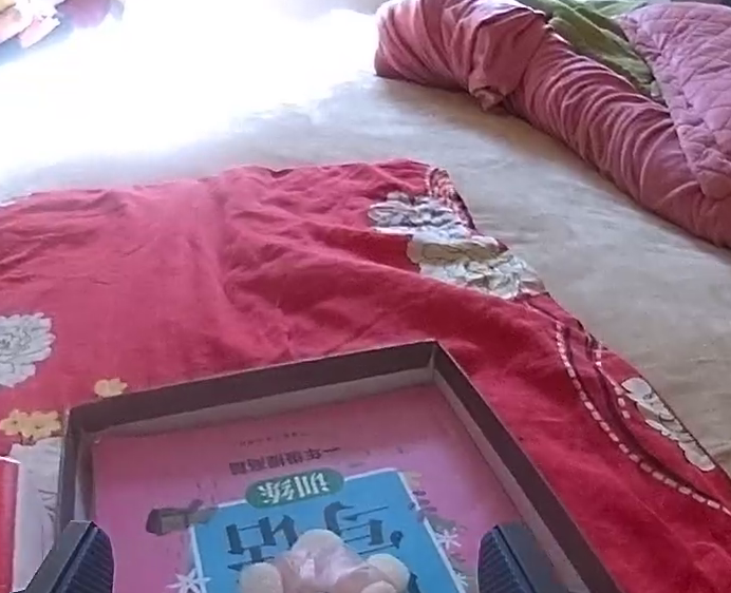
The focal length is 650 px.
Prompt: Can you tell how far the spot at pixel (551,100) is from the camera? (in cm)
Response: approximately 83.8 centimetres

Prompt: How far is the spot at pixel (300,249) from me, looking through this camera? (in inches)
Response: approximately 20.8 inches

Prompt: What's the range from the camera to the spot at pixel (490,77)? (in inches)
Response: approximately 37.7 inches

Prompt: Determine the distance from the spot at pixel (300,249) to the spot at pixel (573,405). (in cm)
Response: approximately 25.3 centimetres

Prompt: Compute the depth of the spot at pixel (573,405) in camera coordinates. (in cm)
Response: approximately 38.2 centimetres

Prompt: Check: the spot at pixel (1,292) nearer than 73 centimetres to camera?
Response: yes

